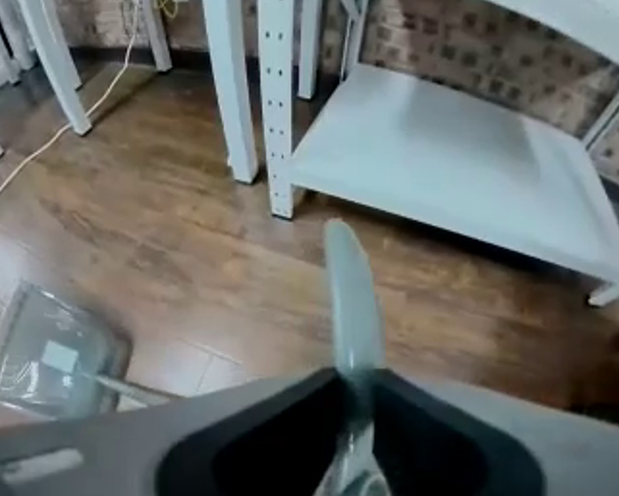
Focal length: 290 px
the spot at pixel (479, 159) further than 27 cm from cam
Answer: Yes
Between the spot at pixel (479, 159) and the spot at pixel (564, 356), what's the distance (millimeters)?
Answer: About 561 mm
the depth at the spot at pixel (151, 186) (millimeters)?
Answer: About 812 mm
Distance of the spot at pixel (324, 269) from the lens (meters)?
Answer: About 0.687 m
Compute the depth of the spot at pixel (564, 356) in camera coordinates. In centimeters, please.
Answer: About 55.7 cm
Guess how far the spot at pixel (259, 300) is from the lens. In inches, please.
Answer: About 25.4 in
